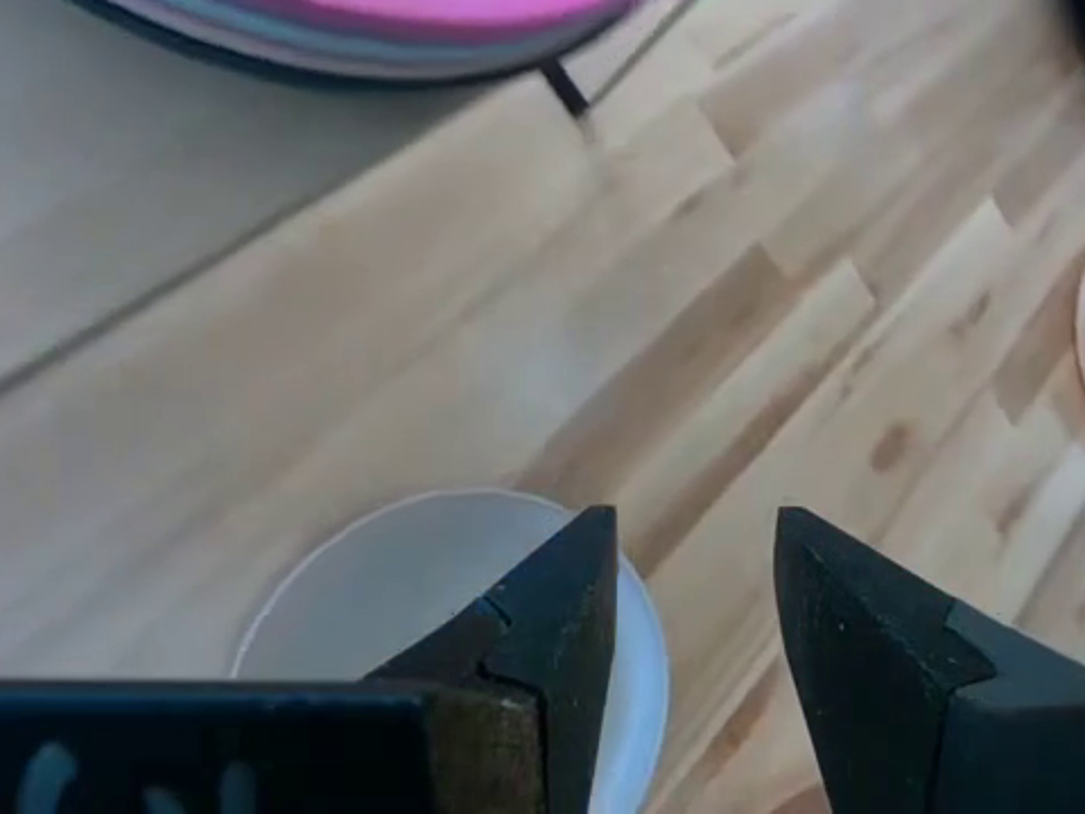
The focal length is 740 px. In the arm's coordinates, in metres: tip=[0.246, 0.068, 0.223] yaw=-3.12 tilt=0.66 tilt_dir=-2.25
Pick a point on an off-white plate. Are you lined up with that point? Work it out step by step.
Off-white plate: at (401, 591)
Spot straight below the gripper: (421, 526)
Error right in the image: about -0.008 m
Error up in the image: about -0.028 m
Image right, in the arm's axes = (cos(yaw), sin(yaw)) = (cos(-3.12), sin(-3.12)) = (-1.000, -0.022)
Image up, in the arm's axes = (-sin(yaw), cos(yaw)) = (0.022, -1.000)
Move = error right * image right + error up * image up = -0.008 * (-1.000, -0.022) + (-0.028) * (0.022, -1.000) = (0.007, 0.028) m
Target = tip + move = (0.246, 0.068) + (0.007, 0.028) = (0.253, 0.096) m
Distance to move = sqrt(0.007^2 + 0.028^2) = 0.029 m
Lined up (within 0.02 m)? 0.029 >= 0.02, so no
